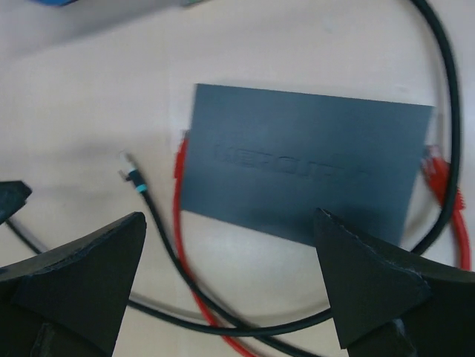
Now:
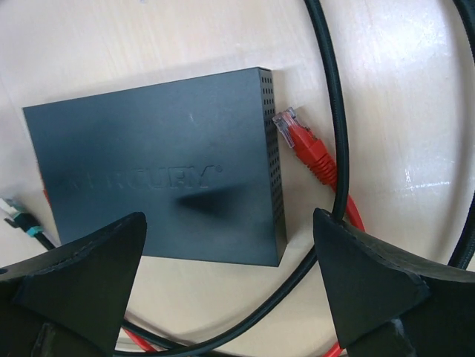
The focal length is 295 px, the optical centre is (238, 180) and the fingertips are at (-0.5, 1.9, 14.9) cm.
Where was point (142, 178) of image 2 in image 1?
[290, 167]
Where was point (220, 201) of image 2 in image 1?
[359, 202]
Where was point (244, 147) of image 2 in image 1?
[398, 164]
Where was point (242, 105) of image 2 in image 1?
[408, 132]
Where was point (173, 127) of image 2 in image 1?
[337, 133]
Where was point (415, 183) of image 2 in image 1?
out of view
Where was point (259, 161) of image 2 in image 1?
[408, 177]
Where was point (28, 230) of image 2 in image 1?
[139, 185]
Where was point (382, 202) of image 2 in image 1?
out of view
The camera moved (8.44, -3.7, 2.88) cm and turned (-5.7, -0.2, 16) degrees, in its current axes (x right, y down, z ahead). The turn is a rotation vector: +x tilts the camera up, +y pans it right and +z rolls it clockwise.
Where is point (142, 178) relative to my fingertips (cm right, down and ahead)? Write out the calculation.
Same point in image 1: (290, 167)
Lens distortion: small
Without the rotation = (290, 167) rotated by (5.7, 0.2, -16) degrees = (282, 124)
Disparity in x = 282 - 142 = 140 px
Pixels from centre = 282 - 238 = 44 px
Depth = (focal length · move right - pixels from centre · move ahead) / disparity = (295 · 8.44 - 44 · 2.88) / 140 = (2489.8 - 126.72) / 140 = 2363.08 / 140 = 16.9 cm
Right of the camera = (x - centre x) · depth / focal length = (142 - 238) · 16.9 / 295 = -5.5 cm
Down from the camera = (y - centre y) · depth / focal length = (178 - 180) · 16.9 / 295 = -0.1 cm
Offset = (right, down, depth) - fingertips = (-5.5, -0.1, 16.9) - (-0.5, 1.9, 14.9) = (-5.0, -2.0, 2.0) cm
Between the fingers? no
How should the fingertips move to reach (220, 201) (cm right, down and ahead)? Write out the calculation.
Same point in image 1: (359, 202)
Lens distortion: small
Without the rotation = (359, 202) rotated by (5.7, 0.2, -16) degrees = (358, 139)
Disparity in x = 358 - 220 = 138 px
Pixels from centre = 358 - 238 = 120 px
Depth = (focal length · move right - pixels from centre · move ahead) / disparity = (295 · 8.44 - 120 · 2.88) / 138 = (2489.8 - 345.6) / 138 = 2144.2 / 138 = 15.5 cm
Right of the camera = (x - centre x) · depth / focal length = (220 - 238) · 15.5 / 295 = -0.9 cm
Down from the camera = (y - centre y) · depth / focal length = (201 - 180) · 15.5 / 295 = 1.1 cm
Offset = (right, down, depth) - fingertips = (-0.9, 1.1, 15.5) - (-0.5, 1.9, 14.9) = (-0.4, -0.8, 0.6) cm
Between the fingers? maybe
